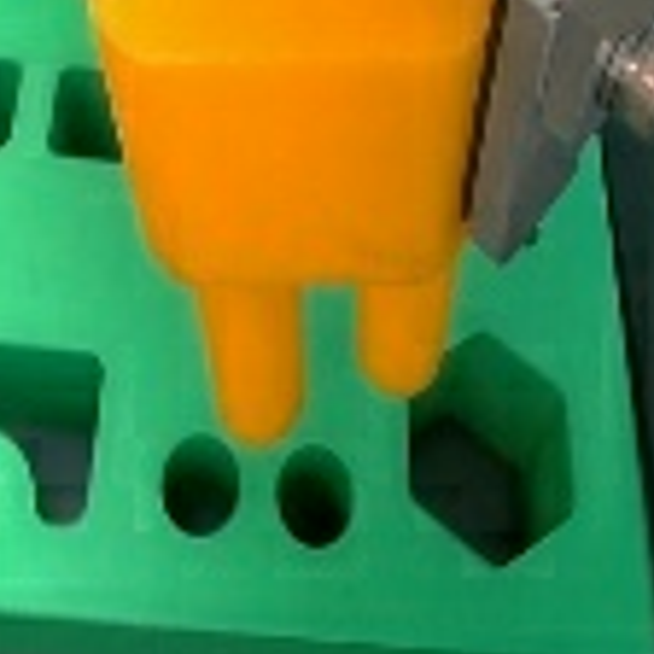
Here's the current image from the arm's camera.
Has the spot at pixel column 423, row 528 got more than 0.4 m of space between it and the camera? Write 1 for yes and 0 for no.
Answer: 0
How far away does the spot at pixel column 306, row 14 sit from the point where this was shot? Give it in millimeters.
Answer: around 103 mm
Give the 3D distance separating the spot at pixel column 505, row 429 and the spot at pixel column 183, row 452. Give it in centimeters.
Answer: around 10.9 cm
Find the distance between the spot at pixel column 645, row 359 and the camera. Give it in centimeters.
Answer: around 33.4 cm
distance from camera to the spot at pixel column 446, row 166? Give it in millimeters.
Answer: around 115 mm
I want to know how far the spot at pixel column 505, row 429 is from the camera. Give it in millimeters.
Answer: around 307 mm
